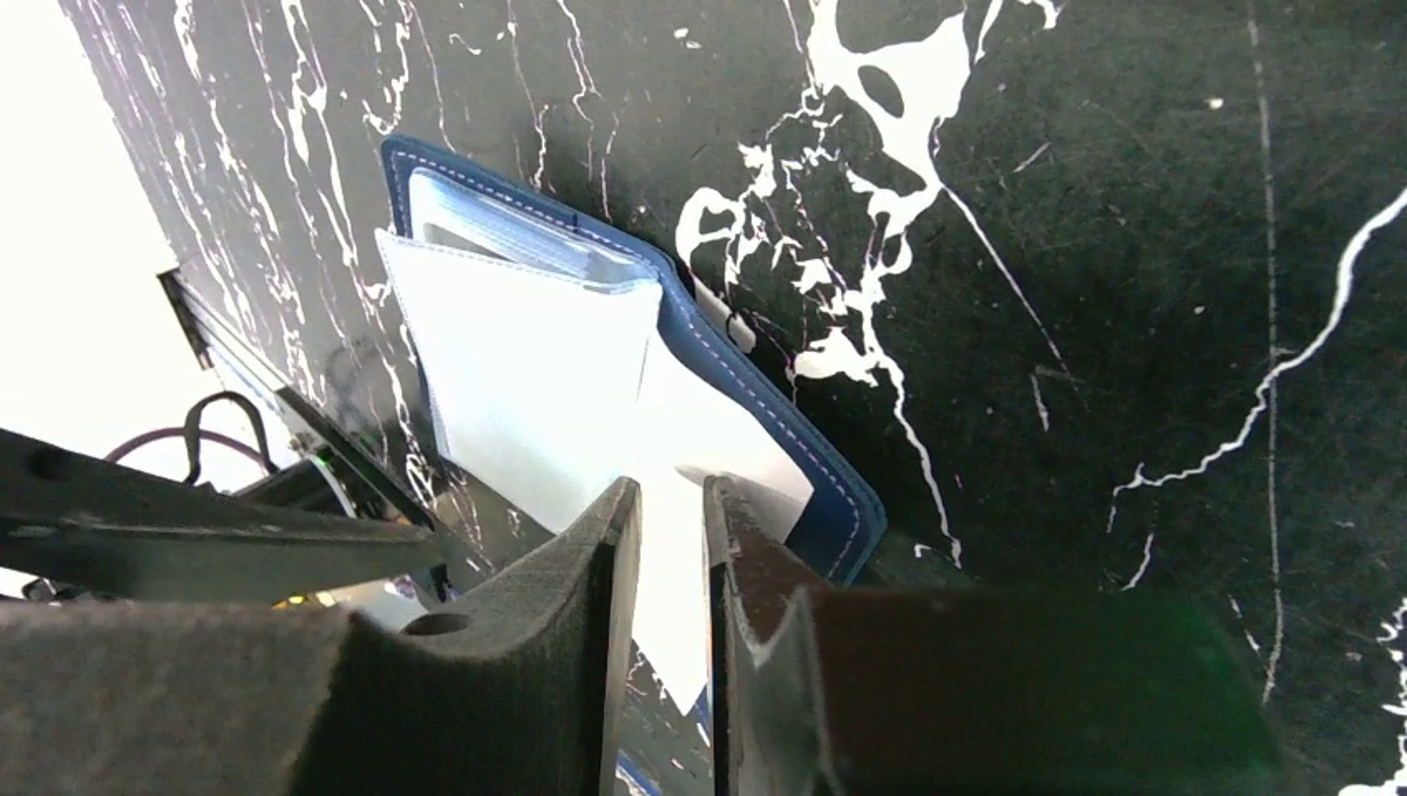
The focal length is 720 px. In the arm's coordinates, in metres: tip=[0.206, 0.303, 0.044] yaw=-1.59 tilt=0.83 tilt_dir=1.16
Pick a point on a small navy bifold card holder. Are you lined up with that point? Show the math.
Small navy bifold card holder: pixel (837, 531)
Going straight down, the gripper lands at: (707, 464)
Gap right in the picture: about 0.032 m
Gap up in the picture: about 0.001 m
Picture right, in the arm's axes = (cos(yaw), sin(yaw)) = (cos(-1.59), sin(-1.59)) = (-0.019, -1.000)
Picture up, in the arm's axes = (-sin(yaw), cos(yaw)) = (1.000, -0.019)
Move = gap right * picture right + gap up * picture up = 0.032 * (-0.019, -1.000) + 0.001 * (1.000, -0.019) = (0.000, -0.032) m
New position = tip + move = (0.206, 0.303) + (0.000, -0.032) = (0.206, 0.271) m
Length of the move = sqrt(0.000^2 + (-0.032)^2) = 0.032 m
Lined up (within 0.02 m)? 0.032 >= 0.02, so no
